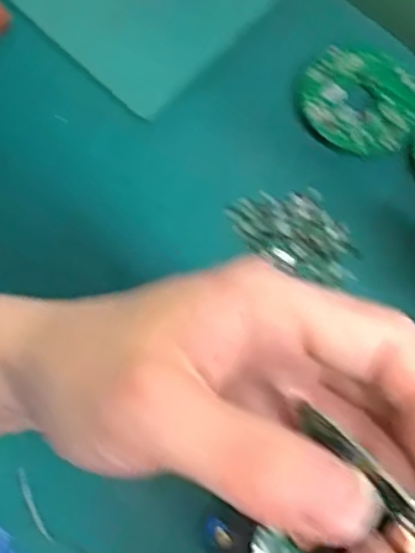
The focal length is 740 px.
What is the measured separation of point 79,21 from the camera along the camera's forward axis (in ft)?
1.358

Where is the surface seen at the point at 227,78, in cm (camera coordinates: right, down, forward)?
(1.2, -11.7, 43.2)

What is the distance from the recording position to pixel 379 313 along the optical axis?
8.15 inches

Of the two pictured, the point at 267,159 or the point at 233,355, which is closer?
the point at 233,355

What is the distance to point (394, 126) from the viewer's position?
418mm

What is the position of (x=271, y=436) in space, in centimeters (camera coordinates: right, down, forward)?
(1.5, 3.7, 17.8)

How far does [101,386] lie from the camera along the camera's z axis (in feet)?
0.607

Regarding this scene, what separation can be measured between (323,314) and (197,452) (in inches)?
2.07

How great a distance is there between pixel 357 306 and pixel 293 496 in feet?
0.182

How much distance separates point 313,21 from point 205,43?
0.219 ft

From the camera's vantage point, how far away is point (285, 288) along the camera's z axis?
0.206 metres

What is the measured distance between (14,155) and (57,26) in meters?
0.078

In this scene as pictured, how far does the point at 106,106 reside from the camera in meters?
0.420

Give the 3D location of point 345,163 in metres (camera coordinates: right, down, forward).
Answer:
(0.080, -0.067, 0.439)

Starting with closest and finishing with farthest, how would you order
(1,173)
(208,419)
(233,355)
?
(208,419), (233,355), (1,173)

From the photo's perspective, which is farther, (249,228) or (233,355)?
(249,228)

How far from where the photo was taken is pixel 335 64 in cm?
42.5

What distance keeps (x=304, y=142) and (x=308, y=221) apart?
0.056 m

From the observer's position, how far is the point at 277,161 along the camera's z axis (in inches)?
17.27

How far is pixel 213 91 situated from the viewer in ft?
1.415

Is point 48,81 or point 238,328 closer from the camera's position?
point 238,328

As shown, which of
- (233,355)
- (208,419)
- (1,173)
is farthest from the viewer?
(1,173)

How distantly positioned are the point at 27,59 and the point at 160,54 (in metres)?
0.078
